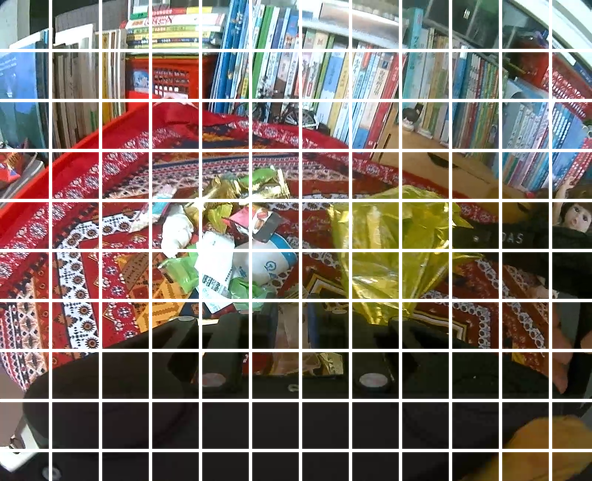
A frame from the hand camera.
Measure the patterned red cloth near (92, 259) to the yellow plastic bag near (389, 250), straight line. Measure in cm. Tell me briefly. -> ~33.5 centimeters
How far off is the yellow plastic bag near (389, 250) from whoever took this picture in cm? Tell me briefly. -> About 25.0 centimeters from the camera.
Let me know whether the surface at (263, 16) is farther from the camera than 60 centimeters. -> No.
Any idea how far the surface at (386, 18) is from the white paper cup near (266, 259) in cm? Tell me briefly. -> Somewhere around 52.3 centimeters.
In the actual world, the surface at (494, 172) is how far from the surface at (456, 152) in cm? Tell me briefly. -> Estimated: 10.2 centimeters.
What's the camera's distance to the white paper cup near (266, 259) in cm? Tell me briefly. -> Depth: 31.2 centimeters.
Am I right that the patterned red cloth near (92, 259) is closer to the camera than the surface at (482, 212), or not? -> Yes.
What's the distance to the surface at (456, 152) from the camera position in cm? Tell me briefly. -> Looks like 48.3 centimeters.
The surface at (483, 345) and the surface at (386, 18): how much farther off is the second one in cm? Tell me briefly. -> Estimated 12.1 centimeters.
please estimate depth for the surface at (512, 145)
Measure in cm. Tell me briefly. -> Roughly 40.4 centimeters from the viewpoint.
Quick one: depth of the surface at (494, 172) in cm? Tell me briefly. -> Roughly 46.8 centimeters from the viewpoint.
